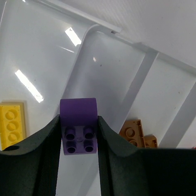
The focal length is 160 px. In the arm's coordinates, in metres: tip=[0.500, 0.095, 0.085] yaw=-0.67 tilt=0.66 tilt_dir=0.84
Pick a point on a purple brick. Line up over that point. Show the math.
Purple brick: at (78, 127)
Going straight down, the gripper lands at: (80, 117)
Error right in the image: about -0.001 m
Error up in the image: about -0.003 m
Image right, in the arm's axes = (cos(yaw), sin(yaw)) = (cos(-0.67), sin(-0.67)) = (0.784, -0.621)
Image up, in the arm's axes = (-sin(yaw), cos(yaw)) = (0.621, 0.784)
Move = error right * image right + error up * image up = -0.001 * (0.784, -0.621) + (-0.003) * (0.621, 0.784) = (-0.003, -0.002) m
Goal = tip + move = (0.500, 0.095) + (-0.003, -0.002) = (0.497, 0.093) m
Length of the move = sqrt((-0.003)^2 + (-0.002)^2) = 0.004 m
Already lined up (within 0.02 m)? 0.004 < 0.02, so yes
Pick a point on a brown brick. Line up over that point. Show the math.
Brown brick: at (138, 132)
Going straight down, the gripper lands at: (80, 117)
Error right in the image: about 0.077 m
Error up in the image: about -0.040 m
Image right, in the arm's axes = (cos(yaw), sin(yaw)) = (cos(-0.67), sin(-0.67)) = (0.784, -0.621)
Image up, in the arm's axes = (-sin(yaw), cos(yaw)) = (0.621, 0.784)
Move = error right * image right + error up * image up = 0.077 * (0.784, -0.621) + (-0.040) * (0.621, 0.784) = (0.036, -0.079) m
Goal = tip + move = (0.500, 0.095) + (0.036, -0.079) = (0.536, 0.016) m
Length of the move = sqrt(0.036^2 + (-0.079)^2) = 0.087 m
Already lined up (within 0.02 m)? 0.087 >= 0.02, so no
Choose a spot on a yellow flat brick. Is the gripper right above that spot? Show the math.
Yellow flat brick: at (10, 124)
Going straight down, the gripper lands at: (80, 117)
Error right in the image: about -0.093 m
Error up in the image: about -0.031 m
Image right, in the arm's axes = (cos(yaw), sin(yaw)) = (cos(-0.67), sin(-0.67)) = (0.784, -0.621)
Image up, in the arm's axes = (-sin(yaw), cos(yaw)) = (0.621, 0.784)
Move = error right * image right + error up * image up = -0.093 * (0.784, -0.621) + (-0.031) * (0.621, 0.784) = (-0.092, 0.033) m
Goal = tip + move = (0.500, 0.095) + (-0.092, 0.033) = (0.408, 0.128) m
Length of the move = sqrt((-0.092)^2 + 0.033^2) = 0.098 m
Lined up (within 0.02 m)? 0.098 >= 0.02, so no
